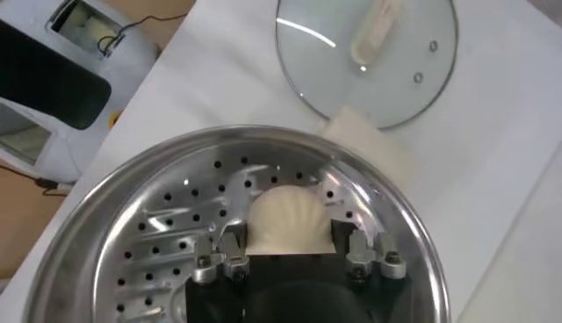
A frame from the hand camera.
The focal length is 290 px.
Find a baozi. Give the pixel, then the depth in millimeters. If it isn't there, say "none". (288, 221), 229 mm
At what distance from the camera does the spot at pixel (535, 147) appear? 454 mm
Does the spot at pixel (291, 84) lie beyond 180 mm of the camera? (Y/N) Y
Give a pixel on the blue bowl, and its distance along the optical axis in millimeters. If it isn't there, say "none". none
